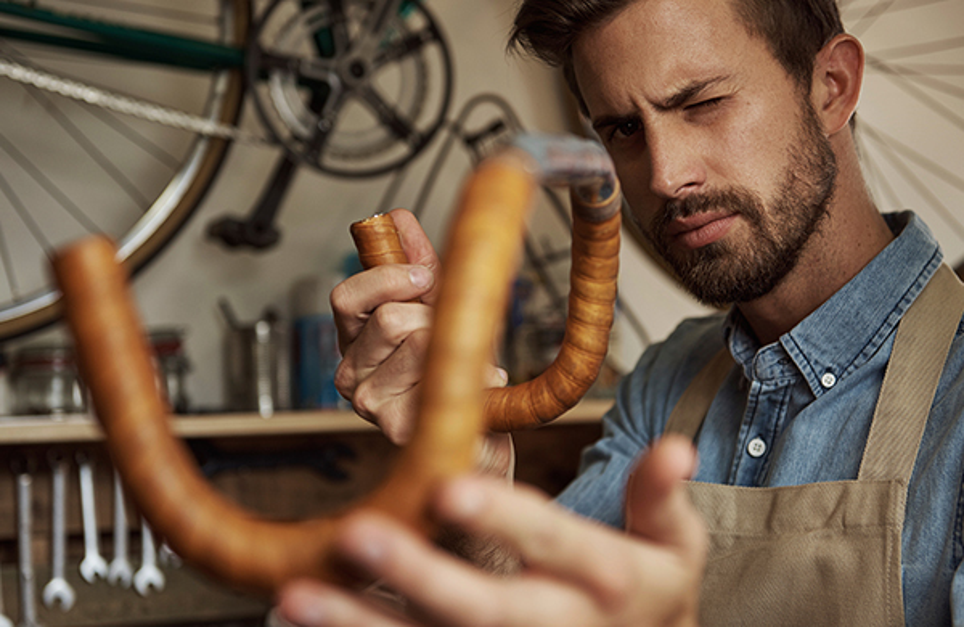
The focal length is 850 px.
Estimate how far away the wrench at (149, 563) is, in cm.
140.8
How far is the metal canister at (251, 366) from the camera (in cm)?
140.2
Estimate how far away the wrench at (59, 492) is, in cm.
133.9
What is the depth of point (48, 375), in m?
1.29
